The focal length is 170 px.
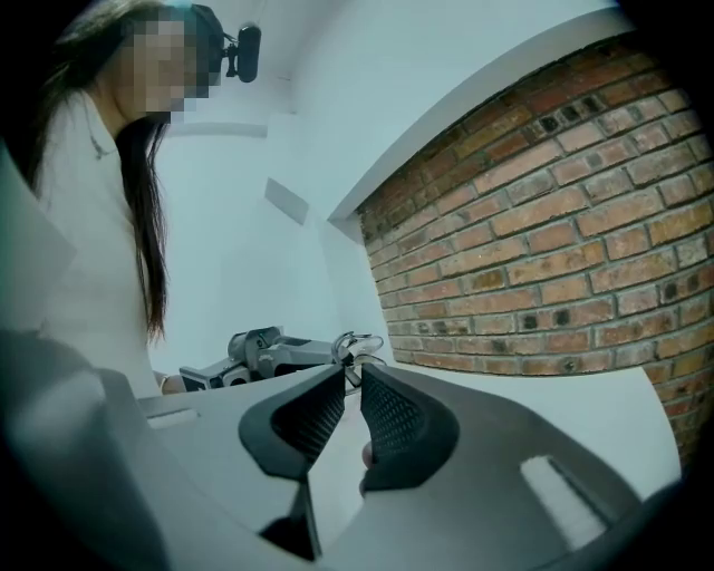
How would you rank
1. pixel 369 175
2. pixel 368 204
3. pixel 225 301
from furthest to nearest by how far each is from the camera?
1. pixel 368 204
2. pixel 225 301
3. pixel 369 175

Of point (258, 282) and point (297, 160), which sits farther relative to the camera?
point (297, 160)

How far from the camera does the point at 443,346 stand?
1.608 feet

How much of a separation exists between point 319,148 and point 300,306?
0.672 metres

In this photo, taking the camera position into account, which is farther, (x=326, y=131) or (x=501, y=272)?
(x=326, y=131)

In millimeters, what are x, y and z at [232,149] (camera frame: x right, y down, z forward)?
(-660, -705, 624)

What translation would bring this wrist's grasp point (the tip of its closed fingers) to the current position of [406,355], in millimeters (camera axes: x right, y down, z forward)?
(202, 234, 519)

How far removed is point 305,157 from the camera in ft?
2.194

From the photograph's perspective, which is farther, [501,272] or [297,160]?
[297,160]

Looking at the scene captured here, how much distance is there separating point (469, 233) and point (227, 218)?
0.879 metres

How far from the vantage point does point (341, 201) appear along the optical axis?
0.577 meters

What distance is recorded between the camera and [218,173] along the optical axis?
58.1 centimetres

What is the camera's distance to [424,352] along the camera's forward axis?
21.81 inches

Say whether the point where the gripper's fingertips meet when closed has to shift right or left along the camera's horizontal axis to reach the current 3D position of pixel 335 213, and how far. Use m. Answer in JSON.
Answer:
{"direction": "left", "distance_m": 0.084}

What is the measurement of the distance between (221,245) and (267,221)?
215mm

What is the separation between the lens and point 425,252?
1.660 feet

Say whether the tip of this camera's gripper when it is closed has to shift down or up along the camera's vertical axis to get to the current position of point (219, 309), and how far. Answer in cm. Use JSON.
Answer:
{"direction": "down", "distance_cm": 4.4}

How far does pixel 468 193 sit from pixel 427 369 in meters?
0.575

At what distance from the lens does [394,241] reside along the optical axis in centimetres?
60.4

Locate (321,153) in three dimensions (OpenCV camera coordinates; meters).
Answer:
(-0.151, -0.552, 0.601)

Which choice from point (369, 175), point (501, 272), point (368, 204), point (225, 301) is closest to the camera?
point (501, 272)

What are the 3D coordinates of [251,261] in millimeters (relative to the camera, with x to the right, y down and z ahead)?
(-418, -86, 596)

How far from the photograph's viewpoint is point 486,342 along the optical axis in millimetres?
376

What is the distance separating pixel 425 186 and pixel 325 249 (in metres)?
0.436

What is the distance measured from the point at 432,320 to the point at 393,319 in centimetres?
18.0

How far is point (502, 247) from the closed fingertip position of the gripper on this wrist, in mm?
441

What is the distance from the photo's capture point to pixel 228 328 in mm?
514
